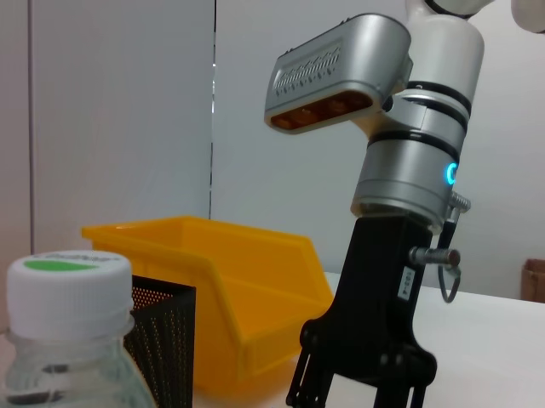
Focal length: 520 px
Comparing how far pixel <306, 142> and the pen holder at <166, 341> are from the camera, the nearer is the pen holder at <166, 341>.
Between pixel <443, 359> and pixel <109, 163>, the one more in the foreground is pixel <443, 359>.
In this image, the depth of pixel <88, 137> is roughly 63.8 centimetres.
The depth at pixel <514, 50> is 223.0 centimetres.
As for pixel <272, 277> and pixel <488, 196>, the farther away is pixel <488, 196>.
The distance separating pixel <443, 359> and the pen holder at <166, 341> is roughly 31.9 centimetres.
